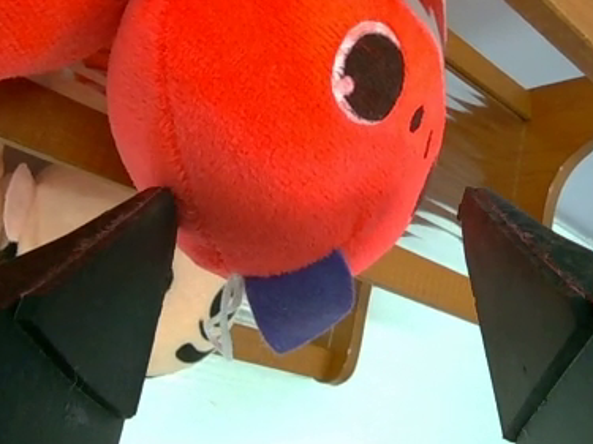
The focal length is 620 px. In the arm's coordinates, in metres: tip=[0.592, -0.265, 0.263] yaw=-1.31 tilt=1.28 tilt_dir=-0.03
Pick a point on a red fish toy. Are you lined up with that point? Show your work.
Red fish toy: pixel (277, 79)
Going straight down, the gripper lands at: (318, 199)
Offset right in the picture ≈ -0.022 m
Offset up in the picture ≈ 0.021 m
Picture right, in the arm's axes = (cos(yaw), sin(yaw)) = (cos(-1.31), sin(-1.31)) = (0.258, -0.966)
Picture up, in the arm's axes = (-sin(yaw), cos(yaw)) = (0.966, 0.258)
Move = offset right × picture right + offset up × picture up = -0.022 × (0.258, -0.966) + 0.021 × (0.966, 0.258) = (0.015, 0.027) m
Goal = tip + move = (0.592, -0.265) + (0.015, 0.027) = (0.607, -0.238) m
Distance to move = √(0.015² + 0.027²) = 0.031 m
Lined up (within 0.02 m)? 0.031 ≥ 0.02, so no
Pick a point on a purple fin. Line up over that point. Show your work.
Purple fin: pixel (294, 305)
Going straight down, the gripper lands at: (318, 199)
Offset right in the picture ≈ 0.006 m (as if seen from straight overhead; perspective puts the point's pixel left of the landing spot)
Offset up in the picture ≈ -0.025 m
Picture right, in the arm's axes = (cos(yaw), sin(yaw)) = (cos(-1.31), sin(-1.31)) = (0.258, -0.966)
Picture up, in the arm's axes = (-sin(yaw), cos(yaw)) = (0.966, 0.258)
Move = offset right × picture right + offset up × picture up = 0.006 × (0.258, -0.966) + (-0.025) × (0.966, 0.258) = (-0.023, -0.012) m
Goal = tip + move = (0.592, -0.265) + (-0.023, -0.012) = (0.569, -0.277) m
Distance to move = √((-0.023)² + (-0.012)²) = 0.026 m
Lined up to begin with (within 0.02 m)? 0.026 ≥ 0.02, so no
